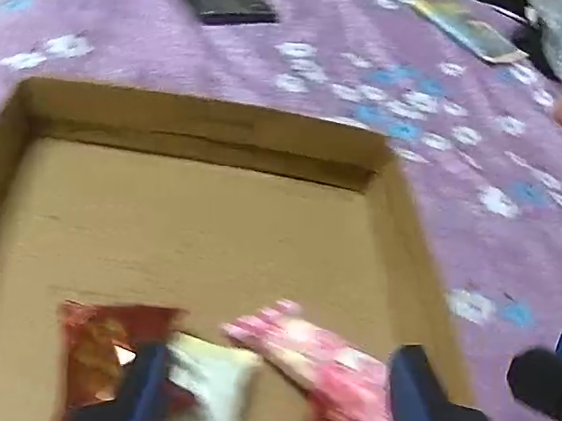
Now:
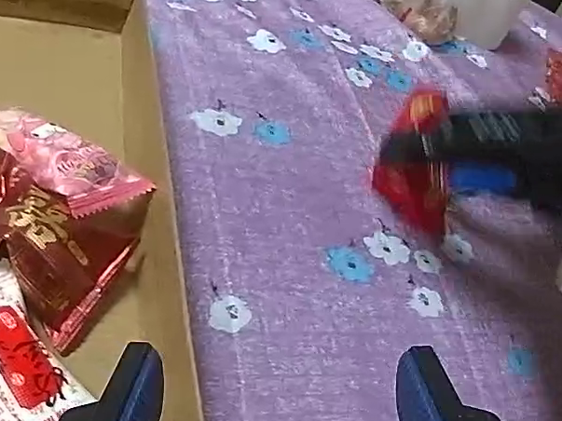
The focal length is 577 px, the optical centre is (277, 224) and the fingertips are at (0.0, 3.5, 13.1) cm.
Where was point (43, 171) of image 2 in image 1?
[369, 418]
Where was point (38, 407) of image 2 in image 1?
out of view
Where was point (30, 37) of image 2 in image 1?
[273, 199]
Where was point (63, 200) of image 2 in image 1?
out of view
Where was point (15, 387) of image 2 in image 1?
out of view
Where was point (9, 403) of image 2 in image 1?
out of view
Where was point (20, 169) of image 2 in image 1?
[341, 413]
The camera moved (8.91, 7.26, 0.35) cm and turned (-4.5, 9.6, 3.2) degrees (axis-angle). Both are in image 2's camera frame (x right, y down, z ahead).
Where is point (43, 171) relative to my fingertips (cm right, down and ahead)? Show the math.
Same point in image 1: (369, 418)
Lens distortion: too large to triangulate
Estimated depth ≈ 19.9 cm
Right of the camera ≈ -8.6 cm
Down from the camera ≈ -1.9 cm
From the fingertips = (right, down, depth) - fingertips = (-8.6, -1.9, 19.9) - (0.0, 3.5, 13.1) = (-8.6, -5.4, 6.8) cm
Between the fingers? no
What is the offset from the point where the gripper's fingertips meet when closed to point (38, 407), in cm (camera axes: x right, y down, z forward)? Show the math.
Same point in image 1: out of view, so can't triangulate
Estimated depth ≈ 16.1 cm
Right of the camera ≈ -7.4 cm
Down from the camera ≈ 5.7 cm
From the fingertips = (right, down, depth) - fingertips = (-7.4, 5.7, 16.1) - (0.0, 3.5, 13.1) = (-7.4, 2.2, 3.0) cm
Between the fingers? no
